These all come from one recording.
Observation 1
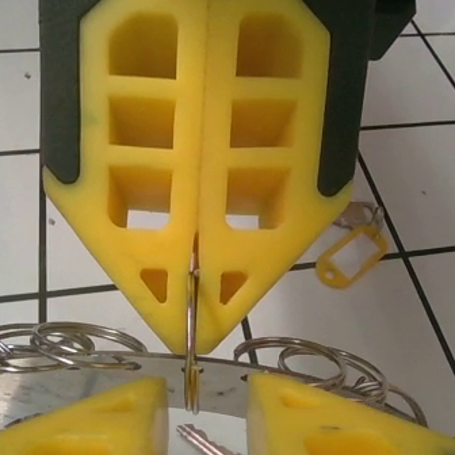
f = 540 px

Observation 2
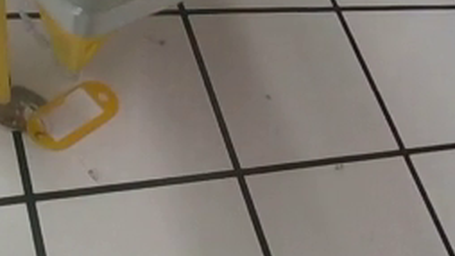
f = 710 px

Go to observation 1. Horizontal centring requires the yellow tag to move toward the left.
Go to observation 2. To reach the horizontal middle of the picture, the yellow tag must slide right.
